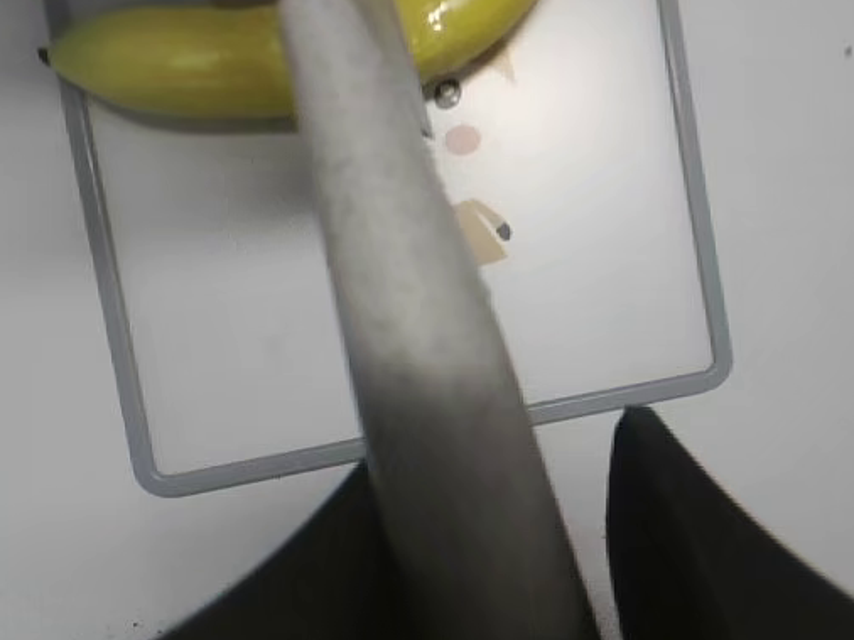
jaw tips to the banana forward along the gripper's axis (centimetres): 17
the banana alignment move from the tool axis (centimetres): left: 11 and up: 3
